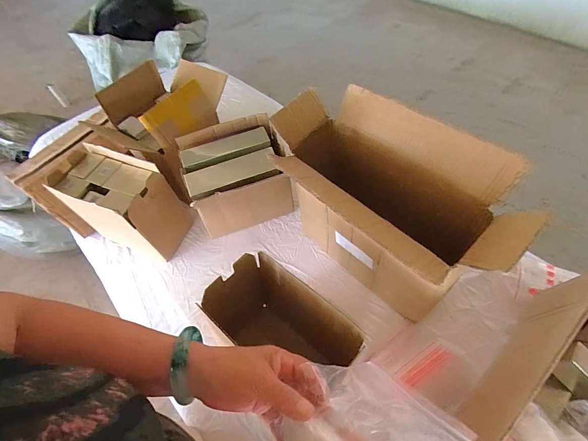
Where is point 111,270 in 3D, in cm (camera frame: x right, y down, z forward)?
(-48.3, 13.3, 81.8)

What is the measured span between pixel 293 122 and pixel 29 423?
55.4 cm

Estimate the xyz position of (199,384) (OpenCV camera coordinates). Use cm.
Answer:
(-9.0, 15.6, 29.5)

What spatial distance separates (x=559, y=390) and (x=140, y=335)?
0.633 m

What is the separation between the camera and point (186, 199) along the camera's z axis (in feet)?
2.492

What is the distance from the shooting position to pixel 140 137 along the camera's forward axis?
0.740 meters

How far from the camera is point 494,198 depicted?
0.470 metres

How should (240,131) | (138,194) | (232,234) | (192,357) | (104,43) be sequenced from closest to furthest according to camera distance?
(192,357) < (138,194) < (240,131) < (232,234) < (104,43)

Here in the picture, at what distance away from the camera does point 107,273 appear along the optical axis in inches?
32.25

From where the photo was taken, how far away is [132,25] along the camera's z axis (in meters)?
1.587

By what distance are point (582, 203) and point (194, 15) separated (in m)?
2.303

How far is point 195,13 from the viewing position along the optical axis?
5.434 ft

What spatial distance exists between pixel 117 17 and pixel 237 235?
60.77 inches

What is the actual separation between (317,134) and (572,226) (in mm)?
1666

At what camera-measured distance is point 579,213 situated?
1.617 meters

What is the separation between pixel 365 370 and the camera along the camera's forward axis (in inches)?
14.06

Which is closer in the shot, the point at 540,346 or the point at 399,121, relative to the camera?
the point at 540,346

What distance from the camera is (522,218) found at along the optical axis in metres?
0.416

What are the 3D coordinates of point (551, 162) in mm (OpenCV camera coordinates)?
(1522, -341, 1827)

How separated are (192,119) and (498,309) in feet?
2.720

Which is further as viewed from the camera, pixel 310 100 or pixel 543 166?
pixel 543 166

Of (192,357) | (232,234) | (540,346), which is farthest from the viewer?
(232,234)

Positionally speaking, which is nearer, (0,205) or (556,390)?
(556,390)
